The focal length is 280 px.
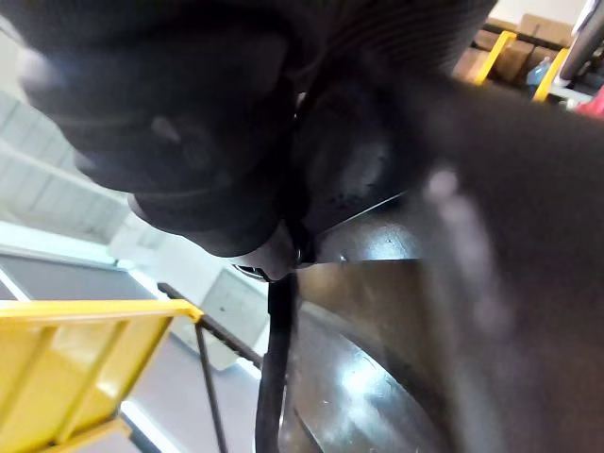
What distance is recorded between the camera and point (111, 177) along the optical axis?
0.211 feet

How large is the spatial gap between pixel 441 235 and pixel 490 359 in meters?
0.026

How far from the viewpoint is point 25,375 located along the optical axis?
0.344 meters

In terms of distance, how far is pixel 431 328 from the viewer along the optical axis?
6.5 centimetres

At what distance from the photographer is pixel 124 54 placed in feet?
0.150

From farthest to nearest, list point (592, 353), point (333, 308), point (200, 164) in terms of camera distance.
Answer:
point (333, 308) > point (200, 164) > point (592, 353)

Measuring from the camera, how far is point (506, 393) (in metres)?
0.052

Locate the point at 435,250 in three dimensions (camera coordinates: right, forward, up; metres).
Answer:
(0.031, 0.063, -0.003)

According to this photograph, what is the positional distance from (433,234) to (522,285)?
0.018 m

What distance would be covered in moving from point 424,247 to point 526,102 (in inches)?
1.27

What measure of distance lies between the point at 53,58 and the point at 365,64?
2.30 inches

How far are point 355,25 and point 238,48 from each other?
0.083 ft

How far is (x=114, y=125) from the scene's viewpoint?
0.179 feet

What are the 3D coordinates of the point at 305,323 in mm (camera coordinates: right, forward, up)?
(3, 110, -34)

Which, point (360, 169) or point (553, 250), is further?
point (360, 169)

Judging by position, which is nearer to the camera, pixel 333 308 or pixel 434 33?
pixel 434 33

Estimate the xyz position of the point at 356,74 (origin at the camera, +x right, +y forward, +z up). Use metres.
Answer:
(0.014, 0.065, 0.037)

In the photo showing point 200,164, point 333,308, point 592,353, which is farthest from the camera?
point 333,308

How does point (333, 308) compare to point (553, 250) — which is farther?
point (333, 308)

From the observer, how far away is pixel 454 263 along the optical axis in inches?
2.34

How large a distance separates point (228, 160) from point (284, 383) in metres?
0.111

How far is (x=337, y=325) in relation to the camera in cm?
9.4

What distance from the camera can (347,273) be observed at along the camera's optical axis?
8.7cm
